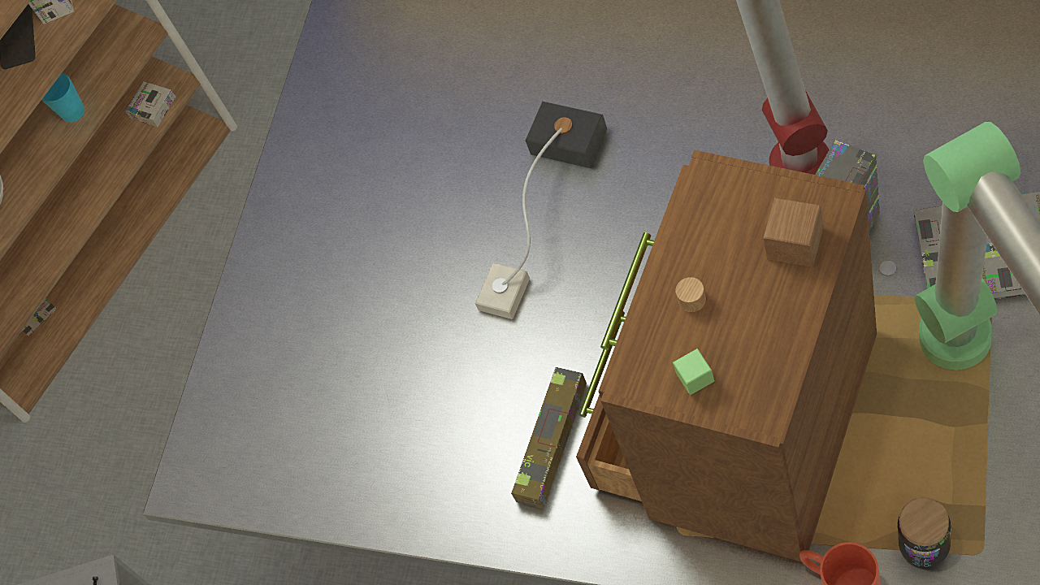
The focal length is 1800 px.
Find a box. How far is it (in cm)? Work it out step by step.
Pixel: (548, 438)
Opposite edges: (526, 504), (571, 370)
Span in pixels = √((571 − 526)² + (504 − 370)²) = 141 px
Real span ≈ 20.7 cm
Distance from the camera = focal length × real span ÷ span in pixels = 1800 × 20.7 ÷ 141 = 264.3 cm
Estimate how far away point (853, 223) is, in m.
2.180
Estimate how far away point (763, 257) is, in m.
2.184
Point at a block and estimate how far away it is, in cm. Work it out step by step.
Pixel: (793, 232)
Opposite edges: (788, 263), (798, 202)
Span in pixels = √((798 − 788)² + (263 − 202)²) = 62 px
Real span ≈ 7.4 cm
Distance from the camera = focal length × real span ÷ span in pixels = 1800 × 7.4 ÷ 62 = 214.8 cm
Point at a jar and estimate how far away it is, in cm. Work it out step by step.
Pixel: (924, 532)
Opposite edges: (898, 532), (950, 532)
Span in pixels = 950 − 898 = 52 px
Real span ≈ 6.5 cm
Distance from the camera = focal length × real span ÷ span in pixels = 1800 × 6.5 ÷ 52 = 225.0 cm
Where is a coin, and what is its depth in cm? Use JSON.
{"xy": [887, 268], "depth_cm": 259.1}
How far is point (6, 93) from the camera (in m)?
3.531
